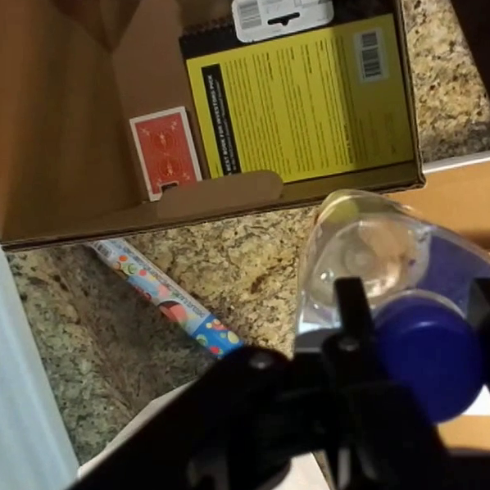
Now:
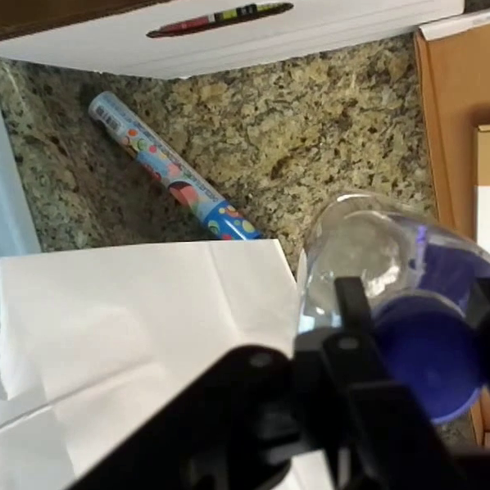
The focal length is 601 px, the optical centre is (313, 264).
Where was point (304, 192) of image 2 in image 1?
[281, 304]
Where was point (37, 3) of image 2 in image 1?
[52, 182]
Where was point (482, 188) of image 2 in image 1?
hidden
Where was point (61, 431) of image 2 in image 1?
out of view
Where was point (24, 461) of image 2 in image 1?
out of view
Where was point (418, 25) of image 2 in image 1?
hidden
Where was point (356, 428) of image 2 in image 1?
on the gripper
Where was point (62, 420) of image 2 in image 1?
out of view
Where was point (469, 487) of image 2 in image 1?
on the gripper
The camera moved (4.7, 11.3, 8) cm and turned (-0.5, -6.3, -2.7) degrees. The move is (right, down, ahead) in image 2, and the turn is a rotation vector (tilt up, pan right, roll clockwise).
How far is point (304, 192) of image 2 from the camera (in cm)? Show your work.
Same point in image 1: (281, 304)
Lens distortion: small
Without the rotation = (281, 304) rotated by (0.5, 6.3, 2.7) degrees = (345, 299)
Disparity in y = 299 - 192 = 107 px
Pixels from centre = 299 - 264 = 35 px
Depth = (focal length × move down - pixels from centre × move ahead) / disparity = (601 × 11.3 - 35 × 8) / 107 = (6791.3 - 280) / 107 = 6511.3 / 107 = 60.9 cm
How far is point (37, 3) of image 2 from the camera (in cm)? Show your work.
Same point in image 1: (52, 182)
Lens distortion: small
Without the rotation = (52, 182) rotated by (0.5, 6.3, 2.7) degrees = (131, 170)
Disparity in y = 170 - 3 = 167 px
Pixels from centre = 170 - 264 = -94 px
Depth = (focal length × move down - pixels from centre × move ahead) / disparity = (601 × 11.3 - (-94) × 8) / 167 = (6791.3 - (-752)) / 167 = 7543.3 / 167 = 45.2 cm
